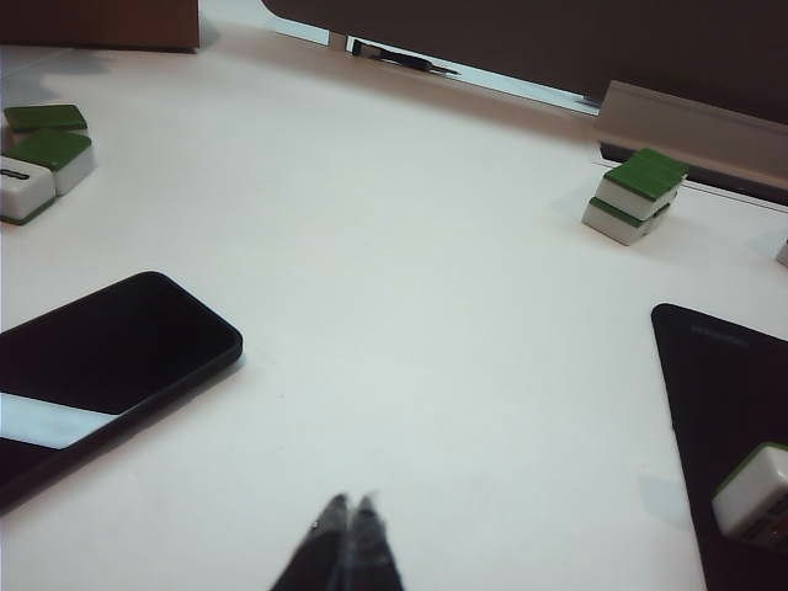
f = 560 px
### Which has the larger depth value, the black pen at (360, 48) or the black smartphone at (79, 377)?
the black pen

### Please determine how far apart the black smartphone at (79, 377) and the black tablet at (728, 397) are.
0.335 m

